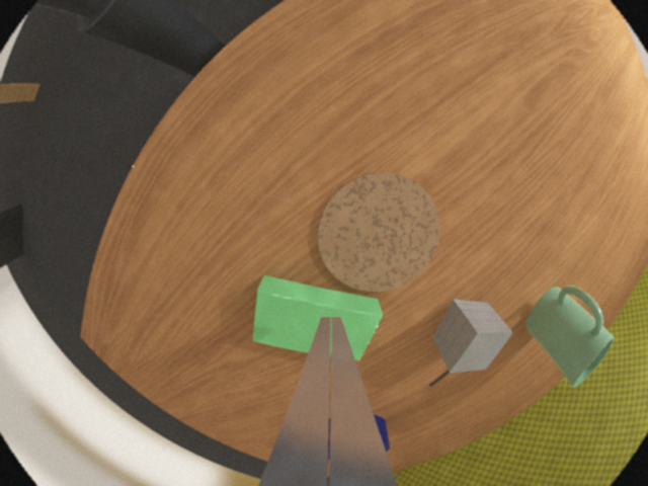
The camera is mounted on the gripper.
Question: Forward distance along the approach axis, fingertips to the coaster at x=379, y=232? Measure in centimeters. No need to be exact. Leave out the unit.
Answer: 5

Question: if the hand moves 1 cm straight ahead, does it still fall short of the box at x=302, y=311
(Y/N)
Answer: Y.

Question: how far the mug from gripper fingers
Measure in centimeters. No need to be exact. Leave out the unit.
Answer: 27

